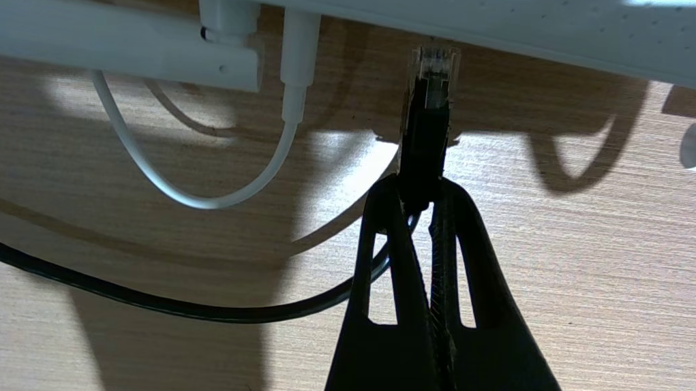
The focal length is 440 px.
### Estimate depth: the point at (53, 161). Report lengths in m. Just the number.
0.155

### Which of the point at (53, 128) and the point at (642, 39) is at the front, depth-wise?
point at (642, 39)

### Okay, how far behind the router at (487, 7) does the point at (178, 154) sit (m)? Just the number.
0.064

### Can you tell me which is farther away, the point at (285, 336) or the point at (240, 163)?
point at (285, 336)

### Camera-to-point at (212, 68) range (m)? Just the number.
0.105

